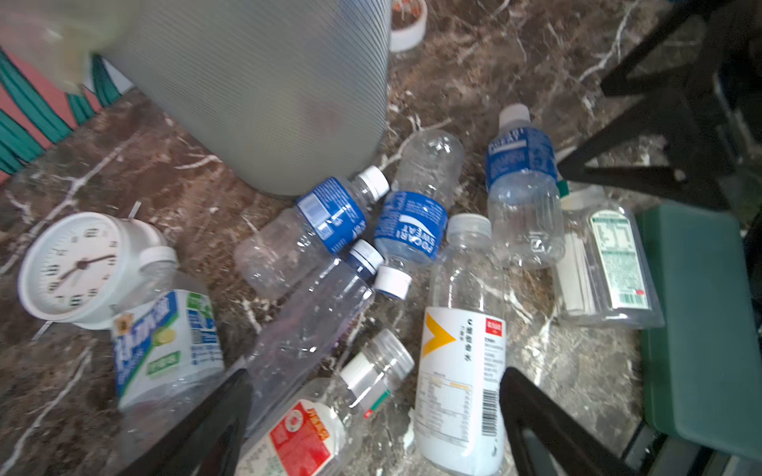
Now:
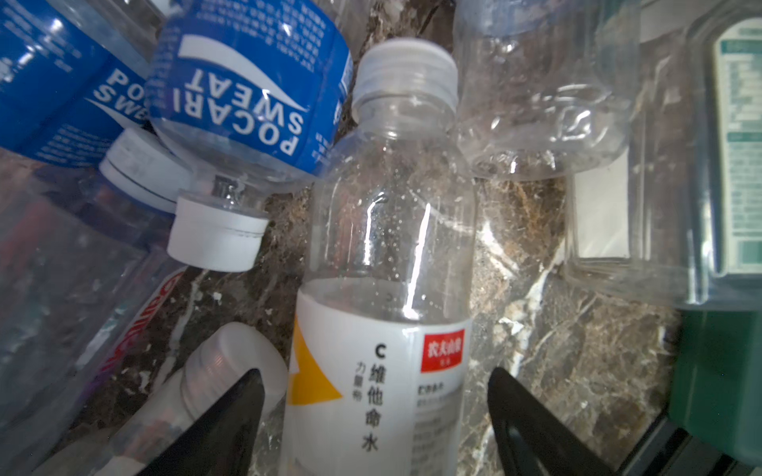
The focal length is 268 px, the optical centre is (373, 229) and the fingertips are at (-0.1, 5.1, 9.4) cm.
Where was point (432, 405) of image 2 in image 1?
[491, 348]
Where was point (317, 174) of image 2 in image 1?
[435, 260]
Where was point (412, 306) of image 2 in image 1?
[480, 309]
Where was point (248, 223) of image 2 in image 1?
[405, 277]
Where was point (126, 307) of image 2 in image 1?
[356, 310]
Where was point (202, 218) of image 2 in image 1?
[391, 274]
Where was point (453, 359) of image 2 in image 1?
[498, 332]
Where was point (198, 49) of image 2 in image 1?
[405, 219]
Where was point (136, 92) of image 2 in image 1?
[364, 227]
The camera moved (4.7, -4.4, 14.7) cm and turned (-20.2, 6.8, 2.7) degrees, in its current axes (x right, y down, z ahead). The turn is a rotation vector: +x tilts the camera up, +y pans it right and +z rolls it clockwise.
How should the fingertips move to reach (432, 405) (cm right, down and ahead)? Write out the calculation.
Same point in image 1: (491, 348)
Lens distortion: small
Without the rotation = (491, 348) rotated by (20.2, -6.8, -2.7) degrees = (450, 240)
Disparity in y = 240 − 405 = -165 px
Pixels from centre = 240 − 229 = 11 px
Depth = (focal length × move down − pixels from centre × move ahead) ÷ disparity = (268 × (-4.4) − 11 × 14.7) ÷ (-165) = (-1179.2 − 161.7) ÷ (-165) = -1340.9 ÷ (-165) = 8.1 cm
Right of the camera ≈ 1.8 cm
Down from the camera ≈ 5.0 cm
Offset = (right, down, depth) − fingertips = (1.8, 5.0, 8.1) − (-0.1, 5.1, 9.4) = (1.9, -0.1, -1.3) cm
Between the fingers? yes
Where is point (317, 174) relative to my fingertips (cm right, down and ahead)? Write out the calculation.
Same point in image 1: (435, 260)
Lens distortion: small
Without the rotation = (435, 260) rotated by (20.2, -6.8, -2.7) degrees = (402, 162)
Disparity in x = 402 − 317 = 85 px
Pixels from centre = 402 − 373 = 29 px
Depth = (focal length × move right − pixels from centre × move ahead) ÷ disparity = (268 × 4.7 − 29 × 14.7) ÷ 85 = (1259.6 − 426.3) ÷ 85 = 833.3 ÷ 85 = 9.8 cm
Right of the camera = (x − centre x) × depth ÷ focal length = (317 − 373) × 9.8 ÷ 268 = -2.0 cm
Down from the camera = (y − centre y) × depth ÷ focal length = (174 − 229) × 9.8 ÷ 268 = -2.0 cm
Offset = (right, down, depth) − fingertips = (-2.0, -2.0, 9.8) − (-0.1, 5.1, 9.4) = (-1.9, -7.1, 0.4) cm
Between the fingers? no
